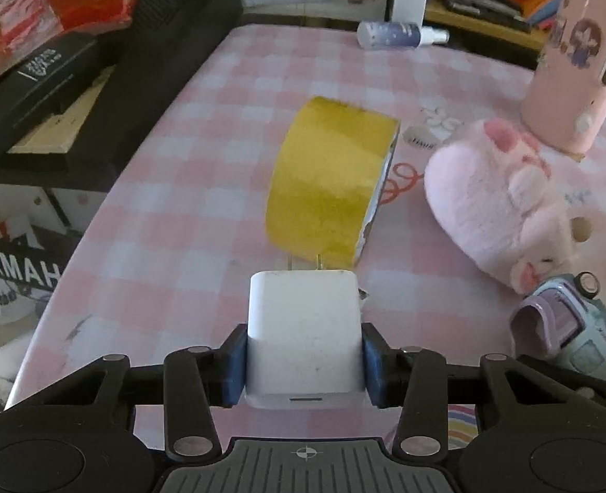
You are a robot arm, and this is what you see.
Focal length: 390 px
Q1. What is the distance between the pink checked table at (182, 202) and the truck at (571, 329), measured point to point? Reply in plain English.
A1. Going straight from the pink checked table at (182, 202) to the truck at (571, 329) covers 238 mm.

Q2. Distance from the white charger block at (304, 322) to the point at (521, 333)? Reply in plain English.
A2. In the real scene, the point at (521, 333) and the white charger block at (304, 322) are separated by 109 mm, point to point.

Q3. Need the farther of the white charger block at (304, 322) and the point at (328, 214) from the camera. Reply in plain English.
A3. For the white charger block at (304, 322) versus the point at (328, 214), the deeper object is the point at (328, 214).

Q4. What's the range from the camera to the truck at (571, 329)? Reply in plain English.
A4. The photo places the truck at (571, 329) at a depth of 138 mm.

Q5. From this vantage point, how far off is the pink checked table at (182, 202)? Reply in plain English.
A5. The distance between the camera and the pink checked table at (182, 202) comes out to 251 mm.

